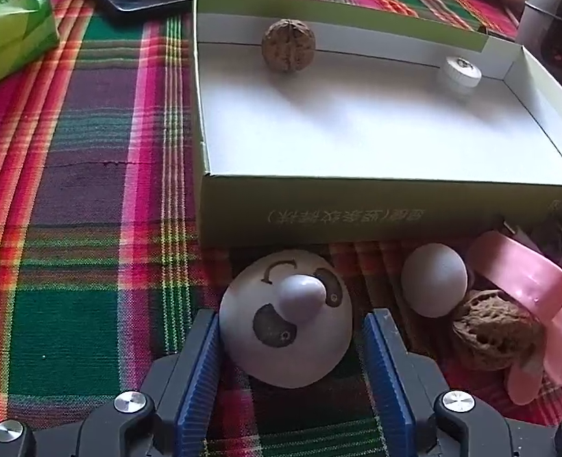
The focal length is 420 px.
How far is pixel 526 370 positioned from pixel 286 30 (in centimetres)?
18.6

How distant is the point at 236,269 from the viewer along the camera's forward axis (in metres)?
0.142

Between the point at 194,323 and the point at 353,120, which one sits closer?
the point at 194,323

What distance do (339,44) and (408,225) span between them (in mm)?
143

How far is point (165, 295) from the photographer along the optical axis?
13.2 cm

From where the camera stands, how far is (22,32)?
0.166 meters

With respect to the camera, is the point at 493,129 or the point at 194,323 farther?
the point at 493,129

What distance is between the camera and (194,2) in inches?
7.35

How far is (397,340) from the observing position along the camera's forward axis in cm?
9.9

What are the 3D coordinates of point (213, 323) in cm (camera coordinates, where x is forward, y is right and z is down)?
(11.4, -1.9, 2.6)

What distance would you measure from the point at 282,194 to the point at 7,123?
13.9cm

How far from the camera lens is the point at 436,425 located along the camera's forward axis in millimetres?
73

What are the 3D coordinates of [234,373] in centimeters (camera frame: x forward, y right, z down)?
(12.1, -1.4, 4.4)

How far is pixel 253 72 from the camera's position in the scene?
0.214 meters

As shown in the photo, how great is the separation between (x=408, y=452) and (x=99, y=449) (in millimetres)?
57

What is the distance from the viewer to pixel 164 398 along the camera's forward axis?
82 mm

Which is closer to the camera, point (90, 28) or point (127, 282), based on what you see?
point (127, 282)

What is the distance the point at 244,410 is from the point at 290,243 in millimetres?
61

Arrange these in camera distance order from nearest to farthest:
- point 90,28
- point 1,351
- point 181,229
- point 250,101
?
point 1,351 → point 181,229 → point 250,101 → point 90,28

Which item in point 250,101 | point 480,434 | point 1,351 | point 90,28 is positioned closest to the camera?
point 480,434

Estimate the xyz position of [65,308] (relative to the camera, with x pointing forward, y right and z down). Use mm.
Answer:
(122, -69, 26)

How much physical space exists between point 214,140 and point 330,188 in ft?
0.233

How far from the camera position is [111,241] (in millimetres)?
140
